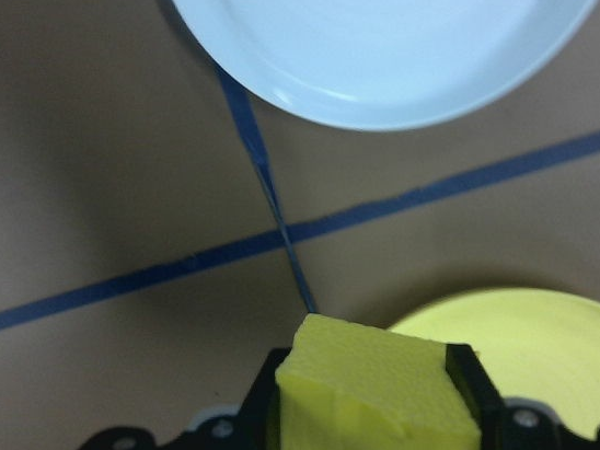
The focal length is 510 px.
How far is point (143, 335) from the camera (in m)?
0.278
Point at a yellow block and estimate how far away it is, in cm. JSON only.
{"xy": [372, 392], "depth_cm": 12.9}
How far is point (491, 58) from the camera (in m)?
0.228
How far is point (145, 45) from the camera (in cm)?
23.8
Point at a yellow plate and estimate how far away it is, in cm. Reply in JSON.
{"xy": [545, 349], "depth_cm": 26.7}
